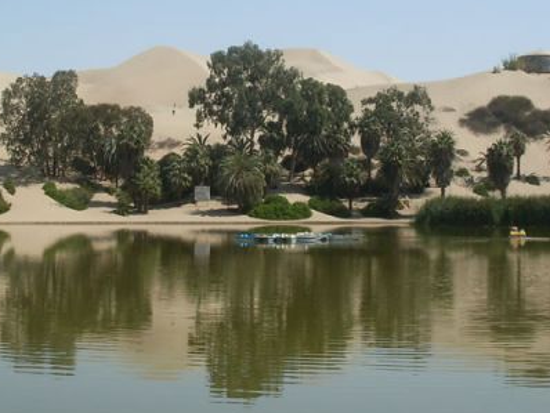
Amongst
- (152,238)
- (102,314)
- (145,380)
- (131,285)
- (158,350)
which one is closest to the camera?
(145,380)

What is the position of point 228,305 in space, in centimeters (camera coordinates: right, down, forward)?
(-108, 231, 2609)

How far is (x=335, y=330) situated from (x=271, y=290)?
7930mm

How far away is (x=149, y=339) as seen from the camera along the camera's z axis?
20.7 metres

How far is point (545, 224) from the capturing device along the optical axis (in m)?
67.4

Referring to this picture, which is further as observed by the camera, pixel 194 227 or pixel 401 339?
pixel 194 227

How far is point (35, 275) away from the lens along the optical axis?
33785 mm

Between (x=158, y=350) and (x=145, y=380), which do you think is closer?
(x=145, y=380)

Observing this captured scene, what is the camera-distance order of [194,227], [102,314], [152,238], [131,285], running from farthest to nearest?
[194,227], [152,238], [131,285], [102,314]

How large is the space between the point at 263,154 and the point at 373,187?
859 centimetres

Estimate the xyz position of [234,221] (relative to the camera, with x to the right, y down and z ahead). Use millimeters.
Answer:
(-2669, 988, 72717)

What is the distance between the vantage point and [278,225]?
2681 inches

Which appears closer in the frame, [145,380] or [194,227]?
[145,380]

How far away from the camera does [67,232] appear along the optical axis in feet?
201

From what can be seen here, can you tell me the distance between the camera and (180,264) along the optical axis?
127 ft

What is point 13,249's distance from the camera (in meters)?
46.1

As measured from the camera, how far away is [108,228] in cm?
6636

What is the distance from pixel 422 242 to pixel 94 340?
34772 mm

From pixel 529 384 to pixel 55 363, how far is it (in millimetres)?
7252

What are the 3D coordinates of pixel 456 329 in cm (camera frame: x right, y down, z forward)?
(358, 242, 2236)

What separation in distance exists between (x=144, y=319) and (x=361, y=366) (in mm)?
7038

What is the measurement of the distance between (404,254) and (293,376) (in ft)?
91.8

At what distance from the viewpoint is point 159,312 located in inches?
972
